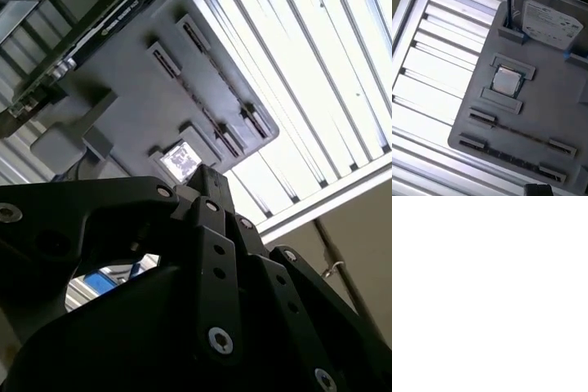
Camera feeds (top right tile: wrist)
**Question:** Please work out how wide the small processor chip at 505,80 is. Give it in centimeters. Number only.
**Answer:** 3.5

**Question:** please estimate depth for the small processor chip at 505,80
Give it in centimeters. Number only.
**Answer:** 36.2

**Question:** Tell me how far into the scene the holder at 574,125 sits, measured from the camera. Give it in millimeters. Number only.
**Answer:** 371

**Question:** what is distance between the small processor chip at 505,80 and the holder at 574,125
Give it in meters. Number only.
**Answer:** 0.108

